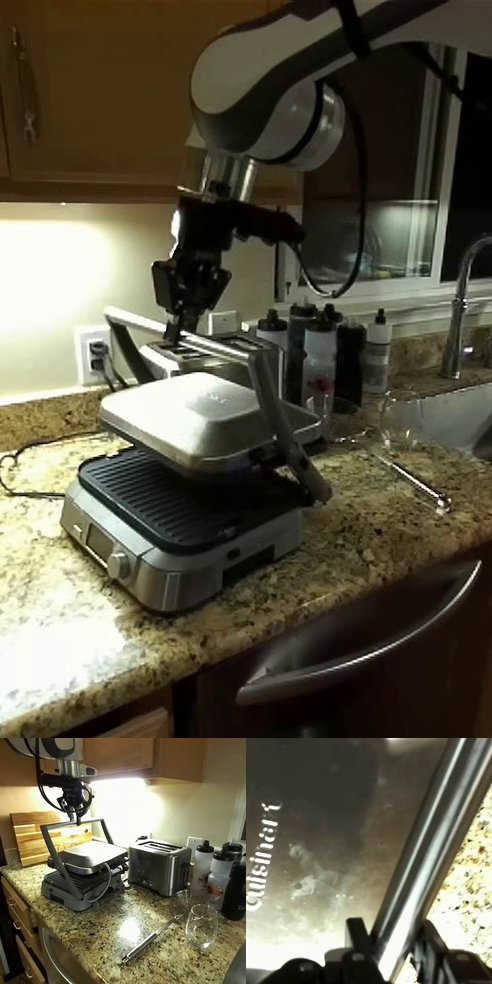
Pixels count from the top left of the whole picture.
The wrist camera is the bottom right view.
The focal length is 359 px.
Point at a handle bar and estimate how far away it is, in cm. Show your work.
Pixel: (433, 845)
Endpoints: (408, 838), (453, 860)
Span in the image = sqrt((453 - 408)^2 + (860 - 838)^2) = 50 px
Physical span ≈ 1.9 cm
Depth = focal length * physical span / span in the image = 359 * 1.9 / 50 = 13.6 cm
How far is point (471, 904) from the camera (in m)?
0.56
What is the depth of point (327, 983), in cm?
12.1
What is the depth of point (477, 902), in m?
0.56
